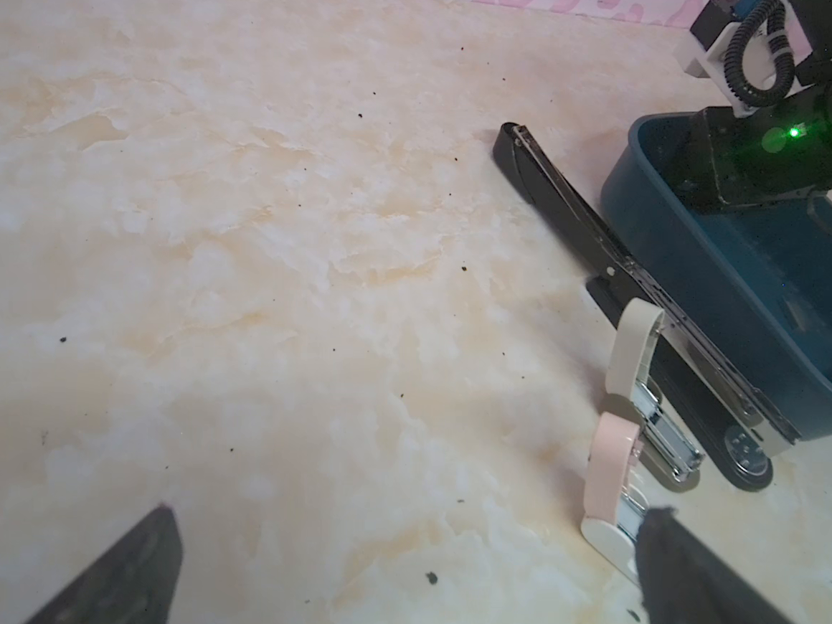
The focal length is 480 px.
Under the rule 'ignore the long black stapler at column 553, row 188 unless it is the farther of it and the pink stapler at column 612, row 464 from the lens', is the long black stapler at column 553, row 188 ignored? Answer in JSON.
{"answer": "no"}

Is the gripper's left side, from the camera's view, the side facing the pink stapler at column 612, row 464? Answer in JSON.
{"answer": "no"}

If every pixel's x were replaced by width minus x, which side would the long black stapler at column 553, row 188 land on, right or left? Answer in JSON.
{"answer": "left"}

